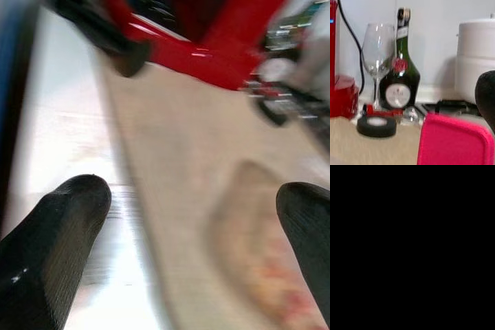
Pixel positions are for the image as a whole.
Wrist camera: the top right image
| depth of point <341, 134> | 16.1 inches |
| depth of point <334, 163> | 11.7 inches |
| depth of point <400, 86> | 22.4 inches |
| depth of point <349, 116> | 19.5 inches |
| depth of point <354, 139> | 15.6 inches |
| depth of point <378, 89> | 22.0 inches |
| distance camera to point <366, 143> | 15.3 inches |
